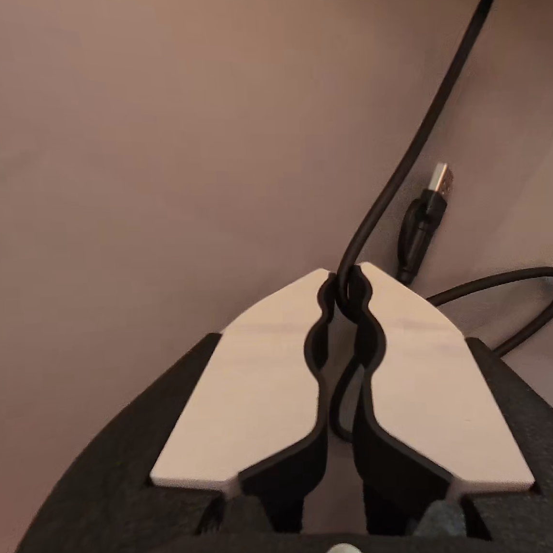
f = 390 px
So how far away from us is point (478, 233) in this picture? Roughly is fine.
Depth: 17 cm.

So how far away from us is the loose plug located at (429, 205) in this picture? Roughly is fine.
Depth: 15 cm.

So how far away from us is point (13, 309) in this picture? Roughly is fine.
Depth: 16 cm.

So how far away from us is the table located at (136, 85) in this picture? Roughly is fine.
Depth: 16 cm.

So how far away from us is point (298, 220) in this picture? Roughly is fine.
Depth: 16 cm.

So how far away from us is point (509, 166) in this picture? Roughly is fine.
Depth: 17 cm.

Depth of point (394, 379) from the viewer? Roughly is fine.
It's 8 cm away.

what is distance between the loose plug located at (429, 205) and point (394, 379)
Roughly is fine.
10 cm

